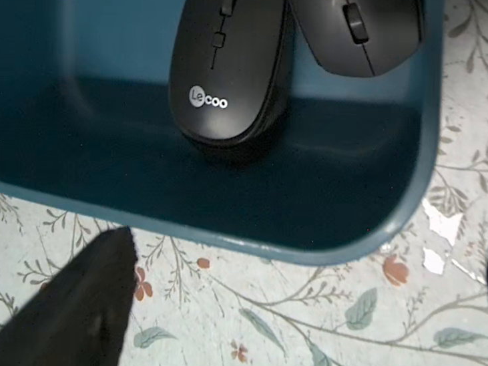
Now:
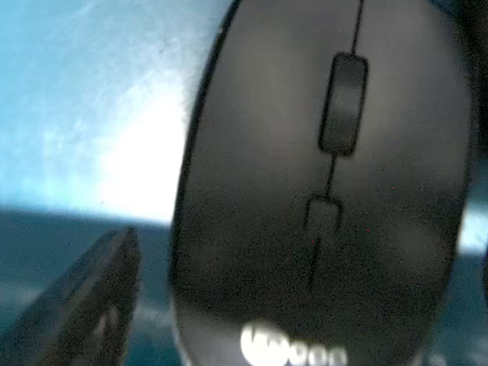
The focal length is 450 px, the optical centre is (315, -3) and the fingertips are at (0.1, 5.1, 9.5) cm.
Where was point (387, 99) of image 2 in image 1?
out of view
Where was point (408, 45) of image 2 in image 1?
out of view
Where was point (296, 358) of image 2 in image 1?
[208, 101]
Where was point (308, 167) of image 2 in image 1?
[214, 22]
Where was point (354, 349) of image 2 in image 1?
[230, 98]
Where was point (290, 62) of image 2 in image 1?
out of view
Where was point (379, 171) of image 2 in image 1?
[240, 23]
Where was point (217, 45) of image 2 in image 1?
out of view
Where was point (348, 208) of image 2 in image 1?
[228, 36]
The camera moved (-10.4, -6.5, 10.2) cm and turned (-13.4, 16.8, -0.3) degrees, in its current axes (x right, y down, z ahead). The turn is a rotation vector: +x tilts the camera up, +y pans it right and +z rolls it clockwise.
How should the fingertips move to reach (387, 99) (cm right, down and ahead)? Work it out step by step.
Same point in image 1: out of view, so can't triangulate
Estimated depth ≈ 8.4 cm
Right of the camera = (x − centre x) × depth ÷ focal length = (387 − 315) × 8.4 ÷ 450 = 1.3 cm
Down from the camera = (y − centre y) × depth ÷ focal length = (99 − (-3)) × 8.4 ÷ 450 = 1.9 cm
From the fingertips = (right, down, depth) − fingertips = (1.3, 1.9, 8.4) − (0.1, 5.1, 9.5) = (1.2, -3.2, -1.1) cm
If I closed now, would that point be between the fingertips? no
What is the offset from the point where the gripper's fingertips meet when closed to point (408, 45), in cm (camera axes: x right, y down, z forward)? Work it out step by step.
Same point in image 1: out of view, so can't triangulate
Estimated depth ≈ 8.5 cm
Right of the camera = (x − centre x) × depth ÷ focal length = (408 − 315) × 8.5 ÷ 450 = 1.8 cm
Down from the camera = (y − centre y) × depth ÷ focal length = (45 − (-3)) × 8.5 ÷ 450 = 0.9 cm
From the fingertips = (right, down, depth) − fingertips = (1.8, 0.9, 8.5) − (0.1, 5.1, 9.5) = (1.7, -4.2, -1.0) cm
If I closed now, would that point be between the fingertips? no
